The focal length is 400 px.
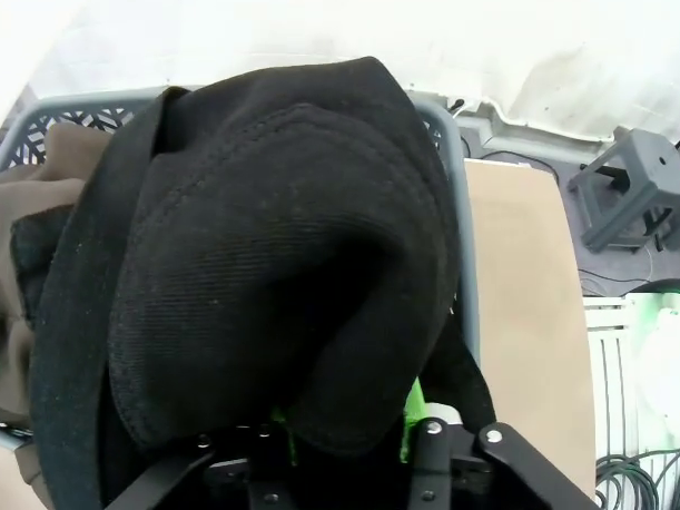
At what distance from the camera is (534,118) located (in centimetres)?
144.2

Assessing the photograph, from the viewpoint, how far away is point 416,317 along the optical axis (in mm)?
84

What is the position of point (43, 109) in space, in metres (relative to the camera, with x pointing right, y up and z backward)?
(-0.211, 0.103, -0.218)

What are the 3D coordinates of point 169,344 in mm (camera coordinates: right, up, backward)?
(-35, -19, -77)

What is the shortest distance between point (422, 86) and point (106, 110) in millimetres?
1448

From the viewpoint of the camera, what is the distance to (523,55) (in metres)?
1.20

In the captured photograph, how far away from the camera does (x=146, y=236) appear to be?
0.08 meters

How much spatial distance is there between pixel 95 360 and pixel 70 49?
1798 mm

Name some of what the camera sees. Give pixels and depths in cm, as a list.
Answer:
- black garment [274, 239]: 7.3 cm

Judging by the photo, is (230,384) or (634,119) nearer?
(230,384)

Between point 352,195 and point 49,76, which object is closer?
point 352,195

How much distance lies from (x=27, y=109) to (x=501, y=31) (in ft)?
4.50

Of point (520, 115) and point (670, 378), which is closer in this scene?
point (670, 378)

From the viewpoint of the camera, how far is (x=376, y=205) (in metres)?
0.08

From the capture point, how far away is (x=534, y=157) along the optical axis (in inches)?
60.06

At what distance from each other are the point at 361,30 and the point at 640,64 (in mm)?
1061

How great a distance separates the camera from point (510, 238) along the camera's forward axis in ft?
1.10

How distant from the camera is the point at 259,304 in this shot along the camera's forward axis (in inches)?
3.10
